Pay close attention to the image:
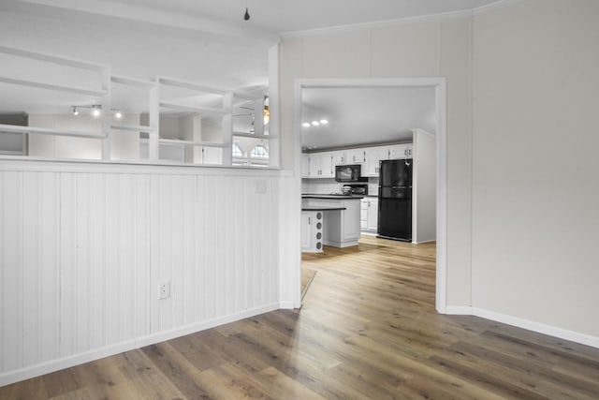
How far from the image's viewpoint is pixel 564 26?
8.57 feet

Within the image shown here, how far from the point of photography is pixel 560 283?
2.66 metres

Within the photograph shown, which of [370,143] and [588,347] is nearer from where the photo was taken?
[588,347]

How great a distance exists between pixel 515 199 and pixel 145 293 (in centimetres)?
291

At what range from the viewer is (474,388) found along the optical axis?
6.39ft

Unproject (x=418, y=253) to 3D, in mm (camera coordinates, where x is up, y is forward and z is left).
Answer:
(-937, 6293, -2096)

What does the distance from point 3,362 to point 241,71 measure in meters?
3.52

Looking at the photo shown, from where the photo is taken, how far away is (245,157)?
8.90 m

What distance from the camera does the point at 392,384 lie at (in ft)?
6.51

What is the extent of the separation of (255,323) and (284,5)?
251 centimetres

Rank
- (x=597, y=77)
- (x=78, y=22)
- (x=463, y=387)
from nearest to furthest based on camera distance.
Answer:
(x=463, y=387)
(x=597, y=77)
(x=78, y=22)

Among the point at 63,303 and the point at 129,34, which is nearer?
the point at 63,303

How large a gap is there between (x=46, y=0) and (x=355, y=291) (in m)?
3.57

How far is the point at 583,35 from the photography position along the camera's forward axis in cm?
254

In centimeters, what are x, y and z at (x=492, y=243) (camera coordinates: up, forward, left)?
(-36, 299, -162)

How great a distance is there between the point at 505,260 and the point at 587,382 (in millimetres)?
1051

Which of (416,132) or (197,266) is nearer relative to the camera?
(197,266)

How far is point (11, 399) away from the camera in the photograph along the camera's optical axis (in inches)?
73.2

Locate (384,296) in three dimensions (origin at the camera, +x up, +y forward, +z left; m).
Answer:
(-0.99, 3.69, -0.87)

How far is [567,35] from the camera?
260cm

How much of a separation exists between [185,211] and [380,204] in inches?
247

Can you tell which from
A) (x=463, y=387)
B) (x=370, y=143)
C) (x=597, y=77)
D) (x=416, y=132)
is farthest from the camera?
(x=370, y=143)

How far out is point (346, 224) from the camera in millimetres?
6926
